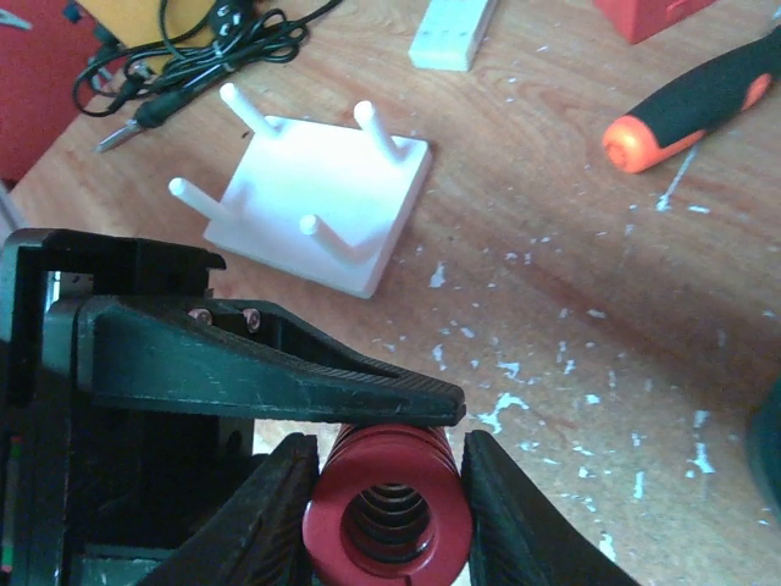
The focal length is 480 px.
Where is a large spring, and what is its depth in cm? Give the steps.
Pixel: (367, 455)
Edges: (309, 505), (469, 505)
Apparent span = 469 - 309 = 160 px
Real span ≈ 2.8 cm
Distance from the camera = focal length × real span / apparent span = 480 × 2.8 / 160 = 8.4 cm
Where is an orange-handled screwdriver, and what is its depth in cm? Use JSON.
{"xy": [696, 110], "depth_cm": 25.8}
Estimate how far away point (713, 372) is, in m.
0.246
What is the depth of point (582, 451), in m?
0.256
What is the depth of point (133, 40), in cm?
44.0
